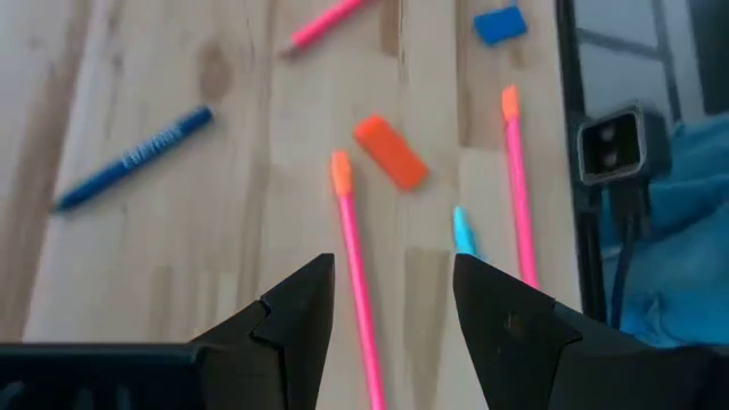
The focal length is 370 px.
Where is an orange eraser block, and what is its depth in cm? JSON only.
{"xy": [378, 138], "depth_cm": 22.7}
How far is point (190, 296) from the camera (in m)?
0.19
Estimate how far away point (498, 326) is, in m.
0.08
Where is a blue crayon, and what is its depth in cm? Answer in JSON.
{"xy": [148, 152], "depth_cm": 18.9}
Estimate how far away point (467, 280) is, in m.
0.10
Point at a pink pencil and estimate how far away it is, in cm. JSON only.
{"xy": [340, 161], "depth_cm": 21.7}
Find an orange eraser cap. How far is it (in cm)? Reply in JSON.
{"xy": [509, 96], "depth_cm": 26.9}
